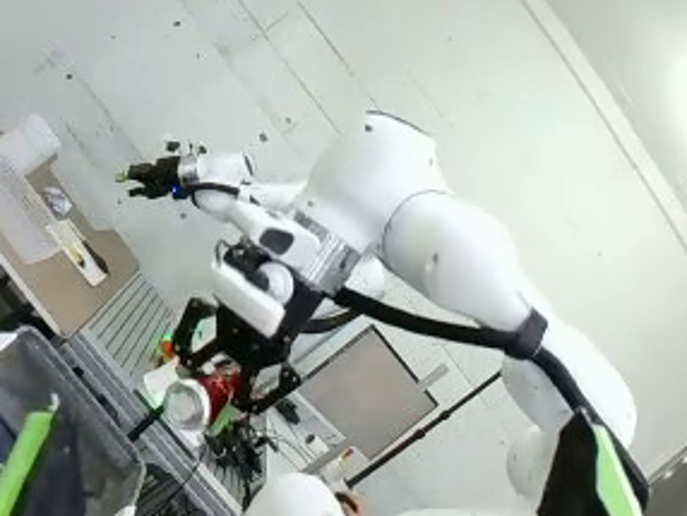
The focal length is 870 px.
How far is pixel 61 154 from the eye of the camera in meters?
3.110

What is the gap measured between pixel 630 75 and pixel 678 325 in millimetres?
1050

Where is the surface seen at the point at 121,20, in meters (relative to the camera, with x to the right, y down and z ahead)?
(-0.810, -0.879, 3.059)

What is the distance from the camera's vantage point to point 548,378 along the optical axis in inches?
30.55

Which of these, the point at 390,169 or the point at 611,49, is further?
the point at 611,49

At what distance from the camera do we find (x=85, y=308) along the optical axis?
2098 millimetres

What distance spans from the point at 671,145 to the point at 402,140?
260.0 centimetres

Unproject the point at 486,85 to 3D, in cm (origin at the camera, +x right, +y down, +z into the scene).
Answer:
(54.4, -64.4, 321.0)

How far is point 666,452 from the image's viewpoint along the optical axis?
345.6cm

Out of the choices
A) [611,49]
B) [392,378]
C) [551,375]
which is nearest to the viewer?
[551,375]

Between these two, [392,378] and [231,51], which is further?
[231,51]

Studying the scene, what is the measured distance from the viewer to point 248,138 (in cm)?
314.9

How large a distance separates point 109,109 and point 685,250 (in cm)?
232.6

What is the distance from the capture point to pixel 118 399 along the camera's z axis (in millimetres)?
1984

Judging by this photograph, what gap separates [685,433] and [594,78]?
59.83 inches

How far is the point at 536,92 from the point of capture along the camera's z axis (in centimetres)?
323.1

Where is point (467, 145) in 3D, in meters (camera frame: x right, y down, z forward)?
(0.467, -0.418, 3.225)

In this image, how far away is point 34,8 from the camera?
9.930 feet

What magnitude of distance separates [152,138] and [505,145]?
1.319 meters

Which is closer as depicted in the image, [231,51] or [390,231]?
[390,231]

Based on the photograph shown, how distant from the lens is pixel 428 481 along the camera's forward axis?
314.7 cm

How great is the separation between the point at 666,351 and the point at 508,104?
3.944 ft

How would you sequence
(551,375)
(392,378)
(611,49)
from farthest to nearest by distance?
1. (611,49)
2. (392,378)
3. (551,375)
